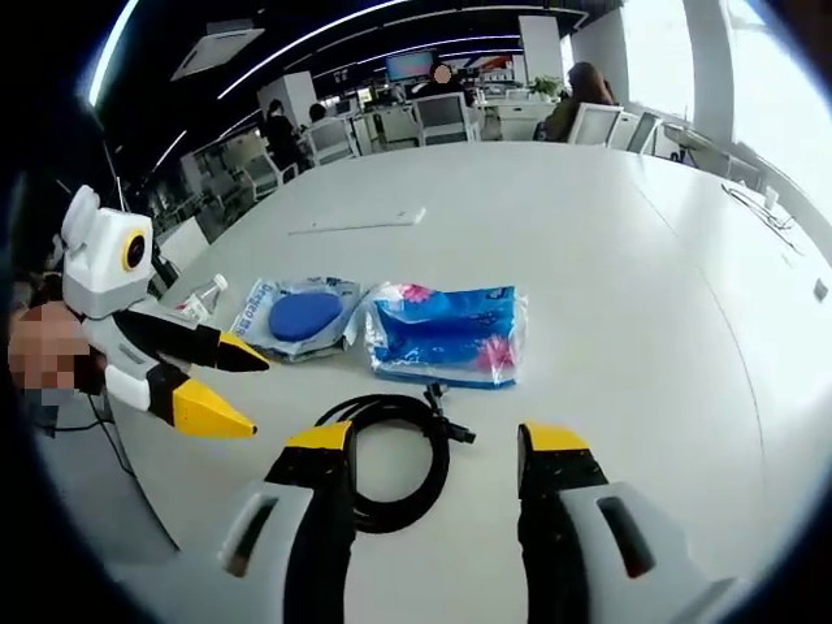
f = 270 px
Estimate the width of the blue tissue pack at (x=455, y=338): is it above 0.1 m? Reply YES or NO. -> YES
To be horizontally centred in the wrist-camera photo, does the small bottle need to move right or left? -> right
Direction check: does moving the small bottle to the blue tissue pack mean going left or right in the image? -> right
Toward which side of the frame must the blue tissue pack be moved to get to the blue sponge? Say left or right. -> left
